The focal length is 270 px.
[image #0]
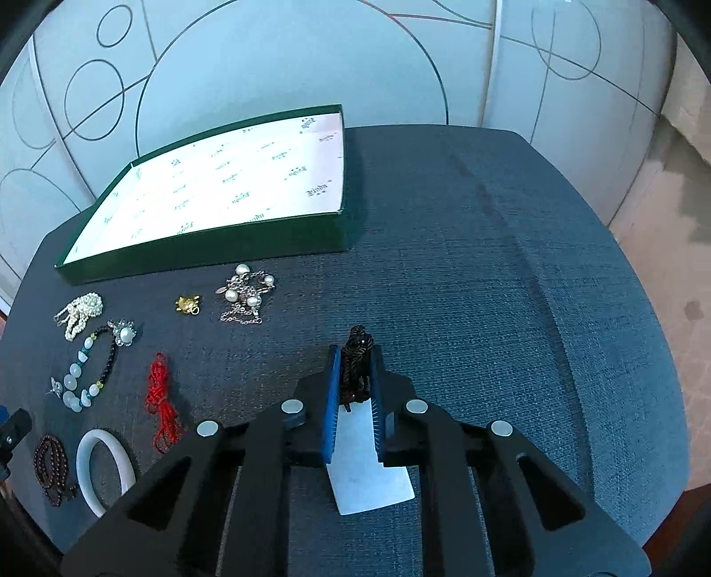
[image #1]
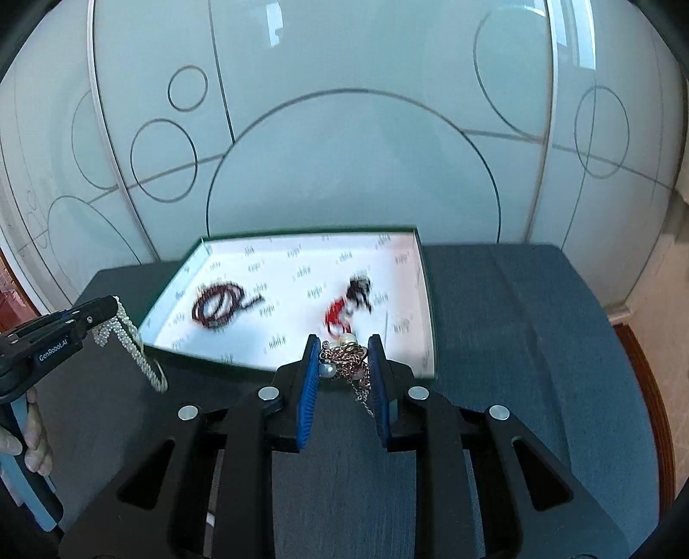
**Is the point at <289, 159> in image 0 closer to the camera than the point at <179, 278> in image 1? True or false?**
True

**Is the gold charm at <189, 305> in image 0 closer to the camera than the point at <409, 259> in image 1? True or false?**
True

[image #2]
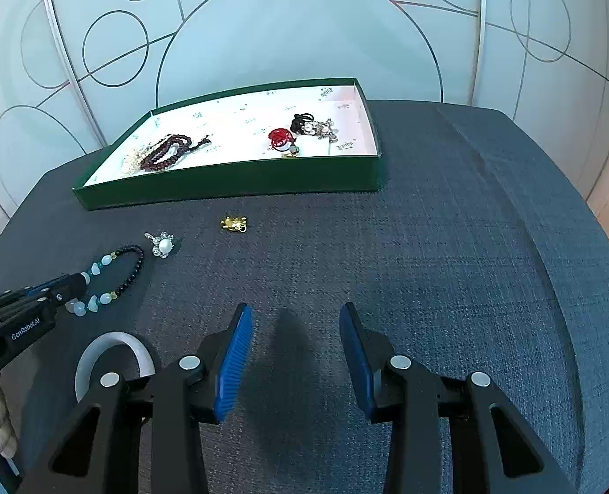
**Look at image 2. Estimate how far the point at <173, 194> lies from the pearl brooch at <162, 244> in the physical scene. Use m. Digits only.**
0.067

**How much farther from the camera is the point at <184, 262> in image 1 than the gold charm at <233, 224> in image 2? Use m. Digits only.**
0.144

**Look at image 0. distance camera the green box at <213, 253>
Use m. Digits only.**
0.173

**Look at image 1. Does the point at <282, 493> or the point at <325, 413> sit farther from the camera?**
point at <325, 413>

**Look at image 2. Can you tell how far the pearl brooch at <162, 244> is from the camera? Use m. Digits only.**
0.184

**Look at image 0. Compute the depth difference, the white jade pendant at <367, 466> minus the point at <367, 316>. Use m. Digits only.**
-0.051

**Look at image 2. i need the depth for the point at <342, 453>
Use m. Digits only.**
0.101

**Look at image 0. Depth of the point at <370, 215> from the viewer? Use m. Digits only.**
0.203

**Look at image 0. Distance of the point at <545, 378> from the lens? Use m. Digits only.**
0.123

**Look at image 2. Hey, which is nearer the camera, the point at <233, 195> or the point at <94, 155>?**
point at <233, 195>

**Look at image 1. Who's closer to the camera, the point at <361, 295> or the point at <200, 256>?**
point at <361, 295>

